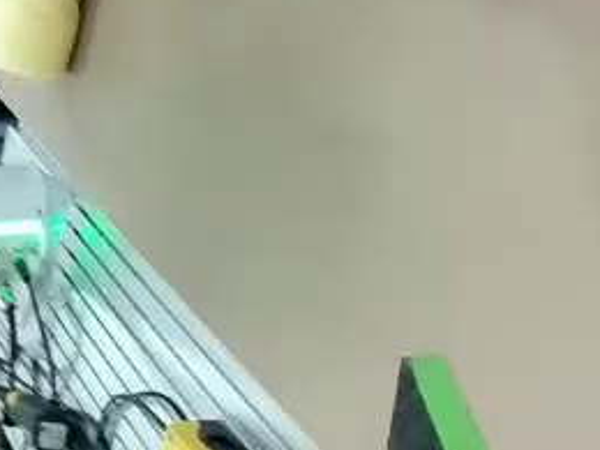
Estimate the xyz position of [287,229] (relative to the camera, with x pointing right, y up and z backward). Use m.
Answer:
(-0.006, -0.003, -0.442)

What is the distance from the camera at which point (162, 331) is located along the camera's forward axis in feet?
2.666

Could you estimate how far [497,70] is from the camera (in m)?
0.339

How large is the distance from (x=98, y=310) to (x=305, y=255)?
541 millimetres

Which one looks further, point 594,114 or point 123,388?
point 123,388

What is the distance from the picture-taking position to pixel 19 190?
1.010 metres

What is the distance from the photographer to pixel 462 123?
353 millimetres

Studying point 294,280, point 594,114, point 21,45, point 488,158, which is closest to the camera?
point 594,114

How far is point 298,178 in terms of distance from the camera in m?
0.436

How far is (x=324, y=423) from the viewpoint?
416 millimetres

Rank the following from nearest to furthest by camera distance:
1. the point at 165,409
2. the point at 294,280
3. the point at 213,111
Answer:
the point at 294,280 < the point at 213,111 < the point at 165,409

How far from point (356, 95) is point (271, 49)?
0.251 feet

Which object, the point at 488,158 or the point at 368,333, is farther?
the point at 368,333

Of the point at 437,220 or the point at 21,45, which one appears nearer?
the point at 437,220

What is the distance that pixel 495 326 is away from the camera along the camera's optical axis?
0.339m

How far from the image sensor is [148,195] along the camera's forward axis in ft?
1.819

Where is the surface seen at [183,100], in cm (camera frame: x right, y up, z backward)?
(-7.3, 7.9, -52.6)

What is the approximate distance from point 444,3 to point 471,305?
13.1 cm

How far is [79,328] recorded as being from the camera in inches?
37.29

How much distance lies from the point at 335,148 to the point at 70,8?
31.1cm

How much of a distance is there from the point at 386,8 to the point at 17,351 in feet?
2.776

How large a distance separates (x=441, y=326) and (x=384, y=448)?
68 mm

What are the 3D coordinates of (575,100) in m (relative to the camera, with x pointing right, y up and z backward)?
(0.107, 0.046, -0.309)
